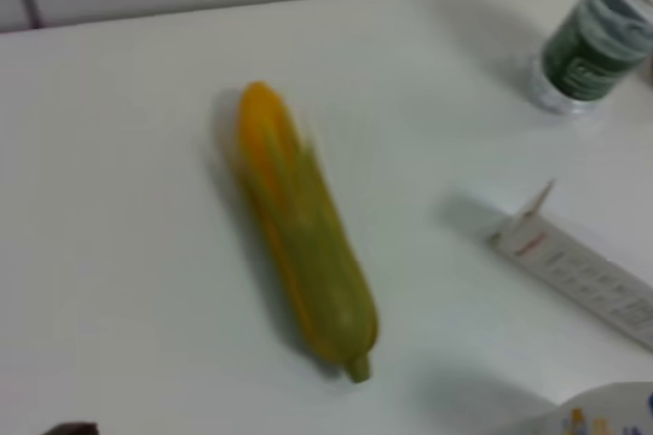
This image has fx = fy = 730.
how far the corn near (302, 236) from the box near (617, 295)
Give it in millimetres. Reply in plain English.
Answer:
The Euclidean distance from the corn near (302, 236) to the box near (617, 295) measures 194 mm.
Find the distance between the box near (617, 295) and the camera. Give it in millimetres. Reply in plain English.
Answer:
Measured from the camera, the box near (617, 295) is 444 mm away.
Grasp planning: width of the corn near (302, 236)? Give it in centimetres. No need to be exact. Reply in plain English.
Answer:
To fit around the corn near (302, 236), the fingers should spread 4 cm.
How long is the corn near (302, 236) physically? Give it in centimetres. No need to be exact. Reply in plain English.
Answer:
Along its longest axis, the corn near (302, 236) measures 18 cm.
